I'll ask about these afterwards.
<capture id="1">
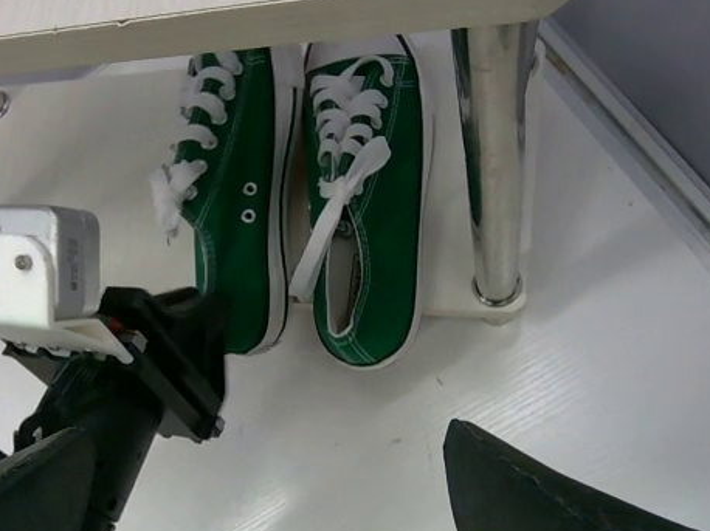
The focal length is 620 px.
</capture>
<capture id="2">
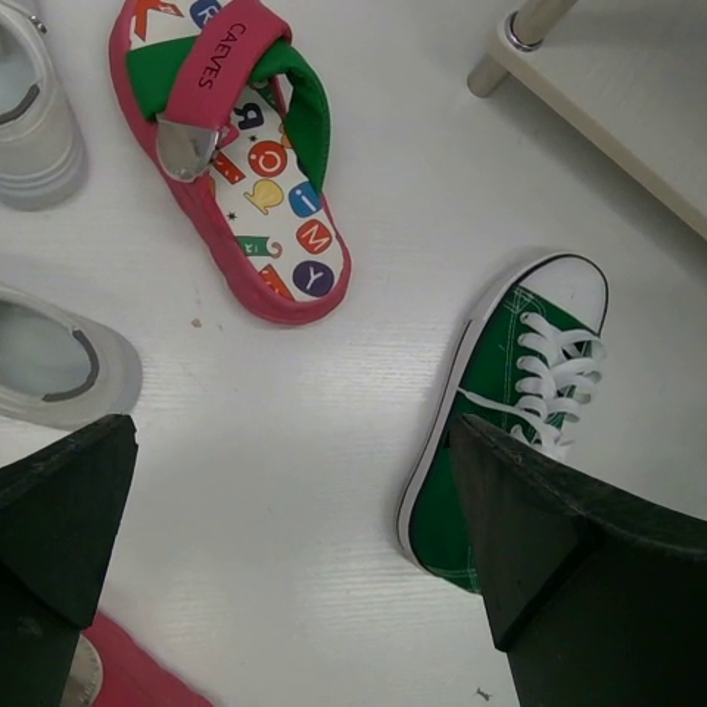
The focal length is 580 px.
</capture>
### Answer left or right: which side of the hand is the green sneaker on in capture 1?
left

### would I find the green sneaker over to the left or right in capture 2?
right

